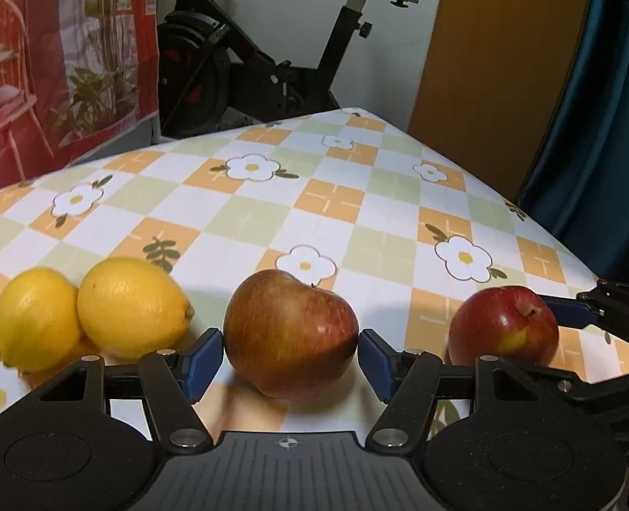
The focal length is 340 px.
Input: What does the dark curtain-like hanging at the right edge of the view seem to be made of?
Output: It seems to be made of fabric.
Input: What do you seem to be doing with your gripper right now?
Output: Grasping a piece of fruit
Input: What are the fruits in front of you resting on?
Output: A table with a checkered floral tablecloth
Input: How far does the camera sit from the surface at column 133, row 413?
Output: Roughly 15.2 cm.
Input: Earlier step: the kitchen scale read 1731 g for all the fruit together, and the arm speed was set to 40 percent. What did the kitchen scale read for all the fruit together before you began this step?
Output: The kitchen scale read 1731 g.
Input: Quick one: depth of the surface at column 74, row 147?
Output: Roughly 79.6 cm.
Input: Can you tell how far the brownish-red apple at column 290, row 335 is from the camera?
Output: Roughly 13.5 cm.
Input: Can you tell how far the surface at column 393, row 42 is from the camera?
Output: Roughly 107.7 cm.
